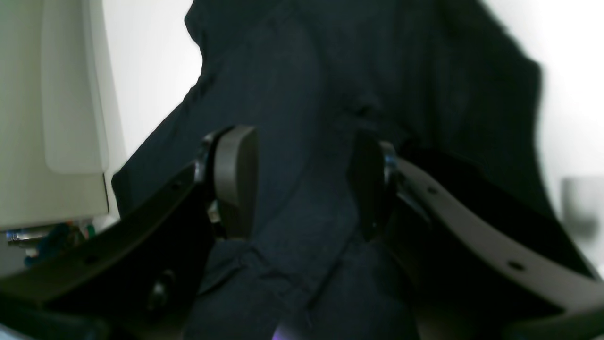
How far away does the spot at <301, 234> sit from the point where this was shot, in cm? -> The depth is 22.1 cm.
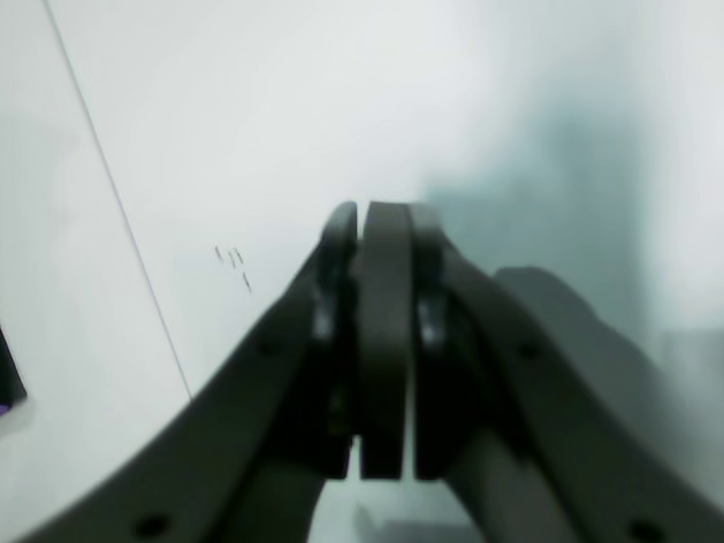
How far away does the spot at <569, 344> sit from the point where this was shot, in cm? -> The depth is 17.9 cm.
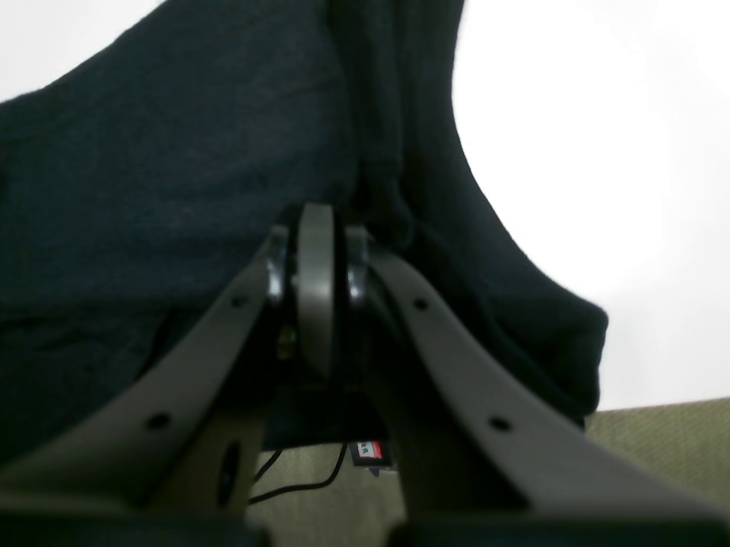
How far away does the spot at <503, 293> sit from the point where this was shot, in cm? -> The depth is 15.1 cm.
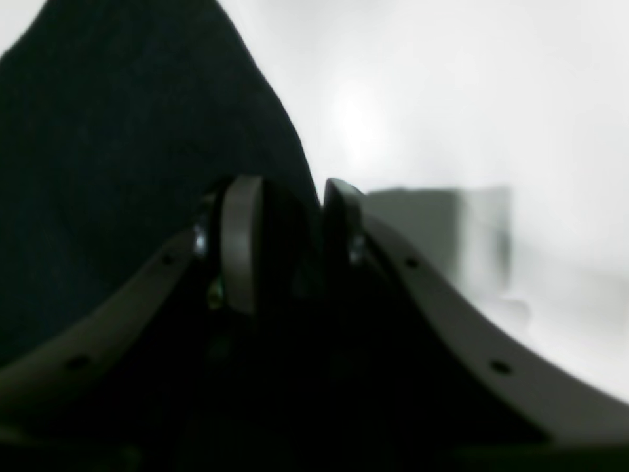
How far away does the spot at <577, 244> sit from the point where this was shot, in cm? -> The depth is 10.6 cm.
